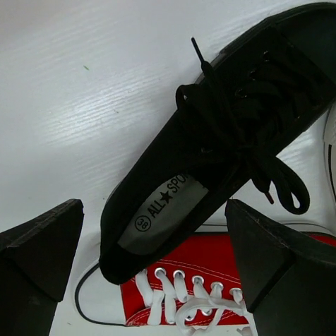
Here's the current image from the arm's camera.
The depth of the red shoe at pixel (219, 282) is twenty-two centimetres.
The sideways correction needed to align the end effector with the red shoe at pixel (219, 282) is five centimetres to the right.
